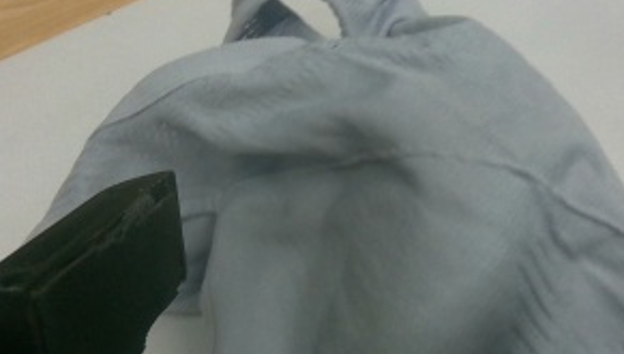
The cloth at (376, 131) lies at roughly 13.0 centimetres from the camera.
The distance from the camera to the surface at (144, 146) is 17.1 centimetres.
The surface at (228, 273) and the surface at (597, 46) differ in depth, and the closer of them is the surface at (228, 273).
